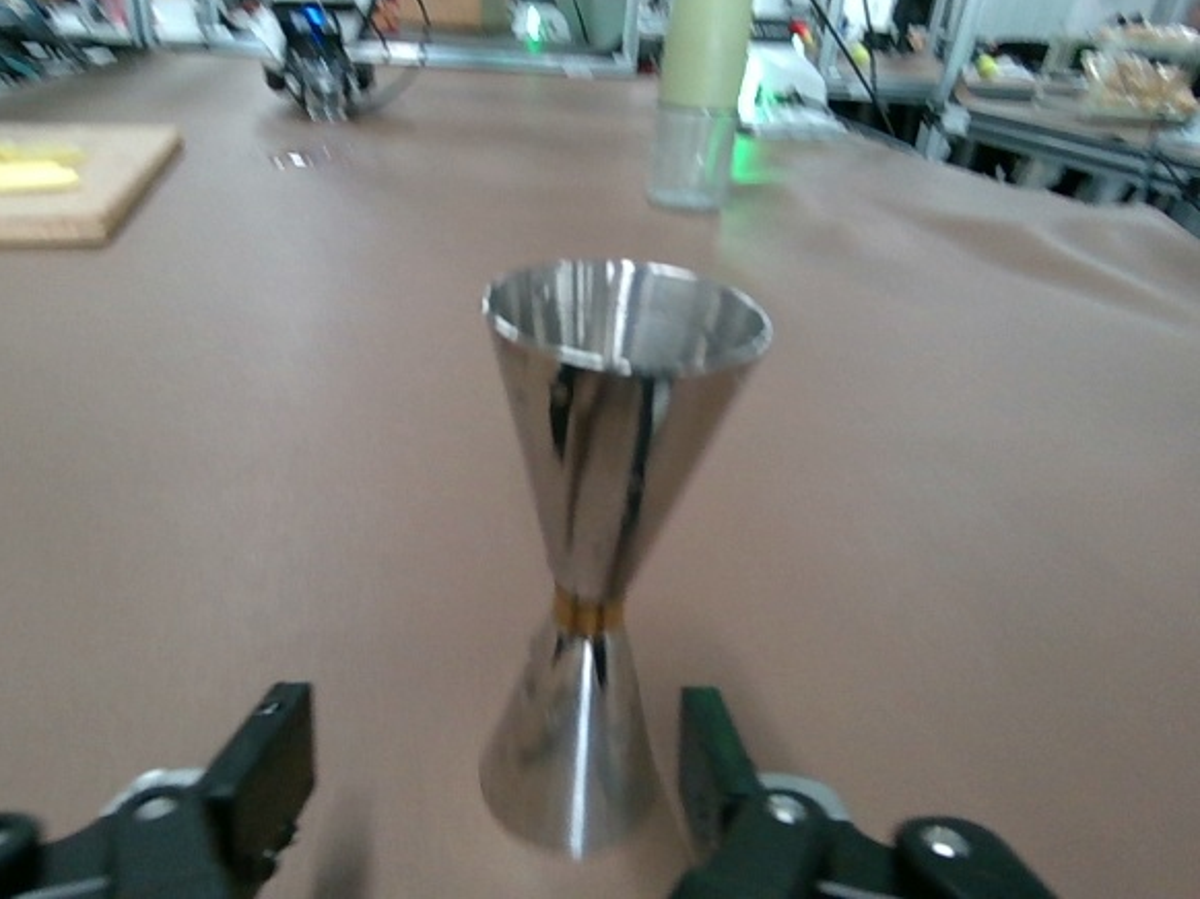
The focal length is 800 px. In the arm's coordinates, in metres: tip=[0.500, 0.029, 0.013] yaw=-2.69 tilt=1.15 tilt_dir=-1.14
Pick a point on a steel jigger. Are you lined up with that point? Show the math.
Steel jigger: pixel (611, 526)
Going straight down, the gripper lands at: (497, 715)
Gap right in the picture ≈ 0.020 m
Gap up in the picture ≈ -0.001 m
Picture right, in the arm's axes = (cos(yaw), sin(yaw)) = (cos(-2.69), sin(-2.69)) = (-0.900, -0.436)
Picture up, in the arm's axes = (-sin(yaw), cos(yaw)) = (0.436, -0.900)
Move = gap right × picture right + gap up × picture up = 0.020 × (-0.900, -0.436) + (-0.001) × (0.436, -0.900) = (-0.018, -0.008) m
Target = tip + move = (0.500, 0.029) + (-0.018, -0.008) = (0.482, 0.021) m
Length of the move = √((-0.018)² + (-0.008)²) = 0.01970 m
Lined up (within 0.02 m)? 0.01970 < 0.02, so yes
